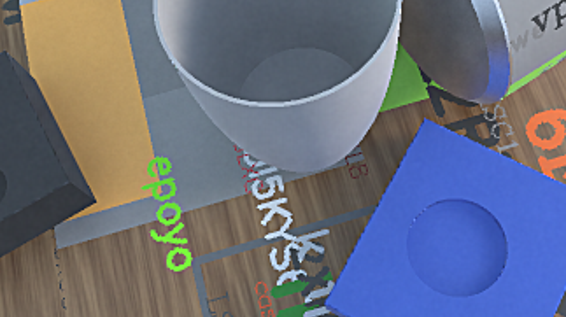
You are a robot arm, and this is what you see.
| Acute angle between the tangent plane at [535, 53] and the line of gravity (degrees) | 15° |
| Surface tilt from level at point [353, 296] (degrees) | 0° |
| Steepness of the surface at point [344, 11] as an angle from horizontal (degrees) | 82° |
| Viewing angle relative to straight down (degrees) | 20° |
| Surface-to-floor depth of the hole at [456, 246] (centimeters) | 0.3 cm |
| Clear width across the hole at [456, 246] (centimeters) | 3.2 cm |
